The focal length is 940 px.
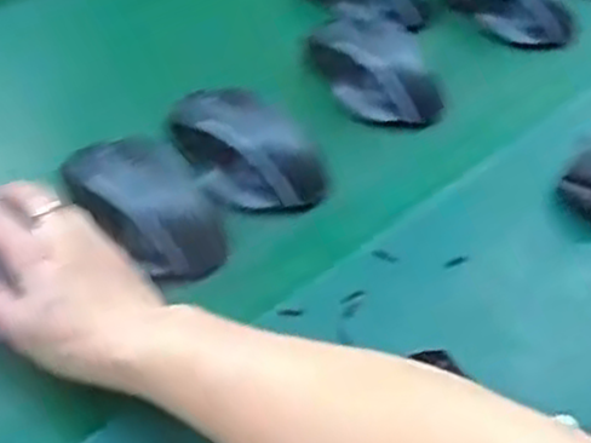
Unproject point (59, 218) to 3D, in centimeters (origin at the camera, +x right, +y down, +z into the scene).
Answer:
(-12.4, -0.2, 49.6)

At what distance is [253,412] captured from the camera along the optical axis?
1.238 feet

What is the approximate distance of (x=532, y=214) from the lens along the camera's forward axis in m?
0.592

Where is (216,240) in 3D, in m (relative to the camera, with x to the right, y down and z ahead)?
(-0.046, 0.011, 0.552)

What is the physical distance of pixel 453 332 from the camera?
0.527 metres

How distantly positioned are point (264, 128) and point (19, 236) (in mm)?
181

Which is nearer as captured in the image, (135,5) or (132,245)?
(132,245)

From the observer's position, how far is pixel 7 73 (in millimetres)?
933

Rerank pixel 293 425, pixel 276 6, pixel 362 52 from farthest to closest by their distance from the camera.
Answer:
pixel 276 6 → pixel 362 52 → pixel 293 425

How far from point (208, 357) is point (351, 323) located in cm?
14.3

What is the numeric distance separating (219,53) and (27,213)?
2.064ft

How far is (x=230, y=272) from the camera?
1.775ft

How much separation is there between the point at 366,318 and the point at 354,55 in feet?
0.699

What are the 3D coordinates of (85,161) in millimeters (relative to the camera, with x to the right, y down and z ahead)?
(-127, -36, 572)

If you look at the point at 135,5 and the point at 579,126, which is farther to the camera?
the point at 135,5

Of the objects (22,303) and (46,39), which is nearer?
(22,303)

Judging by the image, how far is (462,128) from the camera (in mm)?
673

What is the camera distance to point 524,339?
0.526 metres

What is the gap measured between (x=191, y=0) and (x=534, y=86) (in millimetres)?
478

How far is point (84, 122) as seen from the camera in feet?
3.222

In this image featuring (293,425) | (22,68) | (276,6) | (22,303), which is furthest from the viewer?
(276,6)

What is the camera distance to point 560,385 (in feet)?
1.638

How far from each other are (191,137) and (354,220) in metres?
0.116
